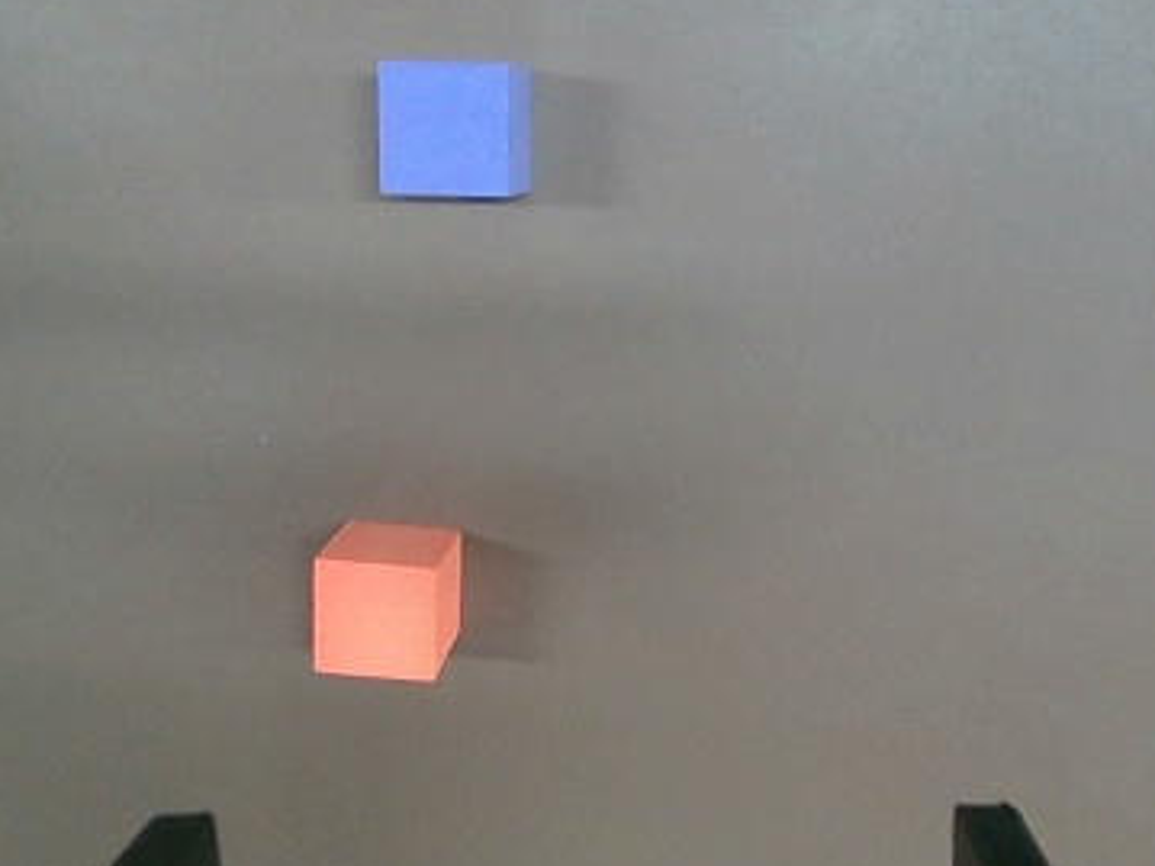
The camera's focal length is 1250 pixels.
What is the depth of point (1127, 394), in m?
0.626
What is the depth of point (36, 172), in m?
0.642
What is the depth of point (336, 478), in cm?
66.5
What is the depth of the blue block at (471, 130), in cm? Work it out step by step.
Physical size ≈ 6.6 cm
Edge pixels: (381, 130), (529, 130)
Apparent size = 529 − 381 = 148 px
Depth = focal length × physical size / apparent size = 1250 × 6.6 / 148 = 55.7 cm
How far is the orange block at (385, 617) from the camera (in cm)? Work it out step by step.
Physical size ≈ 7.8 cm
Edge pixels: (383, 676), (389, 525)
Apparent size = √((389 − 383)² + (676 − 525)²) = 151 px
Depth = focal length × physical size / apparent size = 1250 × 7.8 / 151 = 64.6 cm
